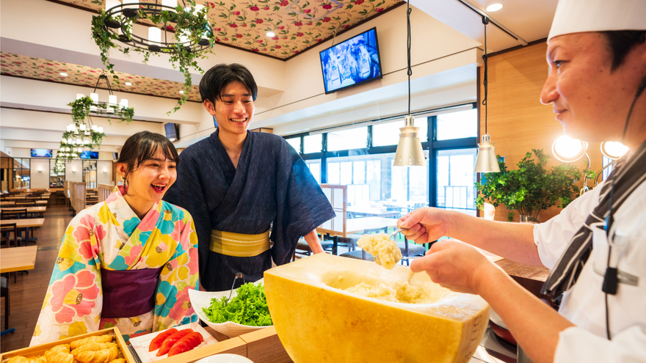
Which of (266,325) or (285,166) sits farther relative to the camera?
(285,166)

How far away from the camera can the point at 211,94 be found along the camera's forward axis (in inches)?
58.6

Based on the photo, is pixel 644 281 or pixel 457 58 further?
pixel 457 58

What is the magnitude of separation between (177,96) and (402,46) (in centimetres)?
662

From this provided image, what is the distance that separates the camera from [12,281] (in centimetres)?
469

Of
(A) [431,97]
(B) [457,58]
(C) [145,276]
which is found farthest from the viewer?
(A) [431,97]

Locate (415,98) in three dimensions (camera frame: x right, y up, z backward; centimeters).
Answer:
(150, 134, -513)

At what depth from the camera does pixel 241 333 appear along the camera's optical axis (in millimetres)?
846

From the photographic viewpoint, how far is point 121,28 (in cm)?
265

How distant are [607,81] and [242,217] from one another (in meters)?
1.32

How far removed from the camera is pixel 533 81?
123 inches

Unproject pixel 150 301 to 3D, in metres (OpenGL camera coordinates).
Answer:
(-0.74, -0.52, -1.37)

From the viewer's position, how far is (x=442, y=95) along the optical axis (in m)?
4.79

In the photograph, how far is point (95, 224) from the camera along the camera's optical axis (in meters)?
1.28

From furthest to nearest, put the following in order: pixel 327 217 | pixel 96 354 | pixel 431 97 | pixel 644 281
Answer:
1. pixel 431 97
2. pixel 327 217
3. pixel 96 354
4. pixel 644 281

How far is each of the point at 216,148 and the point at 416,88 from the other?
12.0 ft

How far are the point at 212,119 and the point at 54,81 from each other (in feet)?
10.9

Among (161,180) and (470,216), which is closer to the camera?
(470,216)

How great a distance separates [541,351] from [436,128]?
17.4 ft

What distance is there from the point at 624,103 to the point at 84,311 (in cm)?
160

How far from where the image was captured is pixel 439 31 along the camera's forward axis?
3564mm

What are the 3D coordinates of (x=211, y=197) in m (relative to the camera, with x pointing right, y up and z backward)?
(-0.53, -0.08, -1.51)

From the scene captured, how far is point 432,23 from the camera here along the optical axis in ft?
11.9
